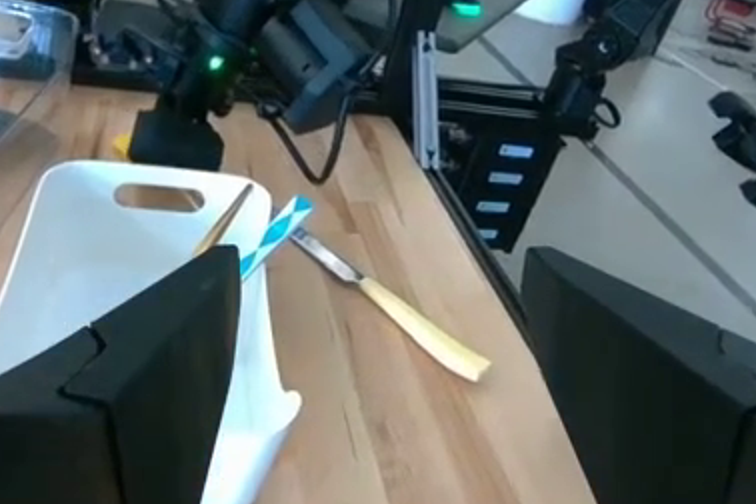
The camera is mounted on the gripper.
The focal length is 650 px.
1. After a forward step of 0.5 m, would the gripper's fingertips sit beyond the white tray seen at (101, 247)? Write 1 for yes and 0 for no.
1
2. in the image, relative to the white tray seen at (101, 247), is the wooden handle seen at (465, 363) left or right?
right
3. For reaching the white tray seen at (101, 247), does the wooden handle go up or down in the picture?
up
